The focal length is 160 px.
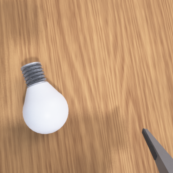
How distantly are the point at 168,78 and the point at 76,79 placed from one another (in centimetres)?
10.1

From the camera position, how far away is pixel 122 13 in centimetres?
17.7

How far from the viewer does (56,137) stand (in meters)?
0.142

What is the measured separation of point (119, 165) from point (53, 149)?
0.210ft

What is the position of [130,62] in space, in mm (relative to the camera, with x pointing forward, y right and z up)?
(171, 45, 24)

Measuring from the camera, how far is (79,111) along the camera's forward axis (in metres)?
0.151

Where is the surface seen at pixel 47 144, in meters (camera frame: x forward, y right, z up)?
(0.140, -0.034, -0.050)

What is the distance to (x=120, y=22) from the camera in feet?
0.573

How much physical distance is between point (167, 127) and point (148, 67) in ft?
0.214

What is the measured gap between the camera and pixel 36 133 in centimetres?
13.8

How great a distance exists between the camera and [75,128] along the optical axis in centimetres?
14.8

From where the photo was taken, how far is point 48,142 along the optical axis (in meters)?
0.140

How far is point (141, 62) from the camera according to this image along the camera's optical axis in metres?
0.175

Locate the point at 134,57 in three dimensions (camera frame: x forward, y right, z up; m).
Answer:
(0.173, 0.049, 0.031)

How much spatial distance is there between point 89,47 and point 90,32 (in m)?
0.015

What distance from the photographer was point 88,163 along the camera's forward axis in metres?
0.146
